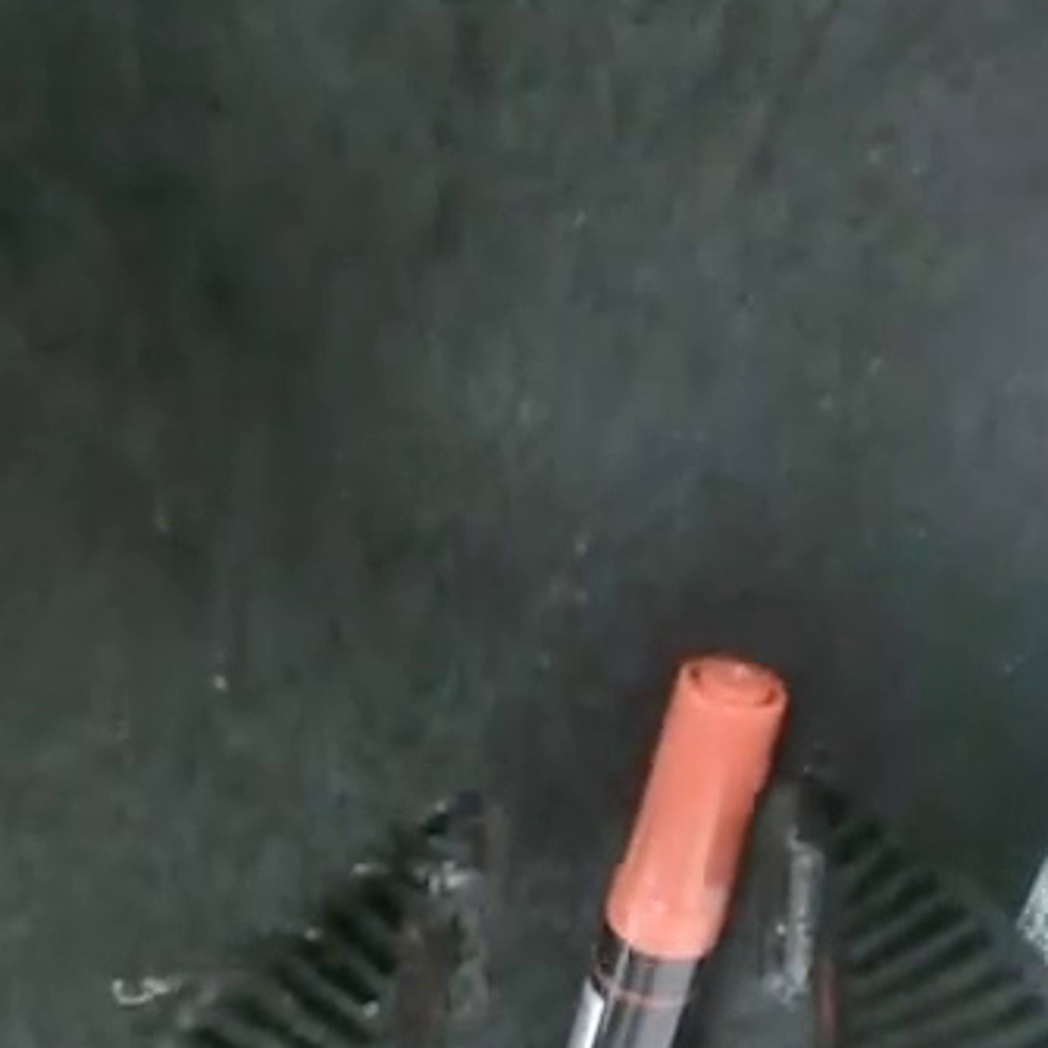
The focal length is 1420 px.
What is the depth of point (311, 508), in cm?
11.8
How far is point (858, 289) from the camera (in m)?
0.110
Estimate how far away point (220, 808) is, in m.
0.132
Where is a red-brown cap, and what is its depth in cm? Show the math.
Position in the image: (699, 774)
Edges: (642, 791), (750, 824)
Apparent size = √((750 - 642)² + (824 - 791)²) = 113 px
Real size ≈ 1.0 cm
Distance from the camera = focal length · real size / apparent size = 1420 · 1.0 / 113 = 12.6 cm
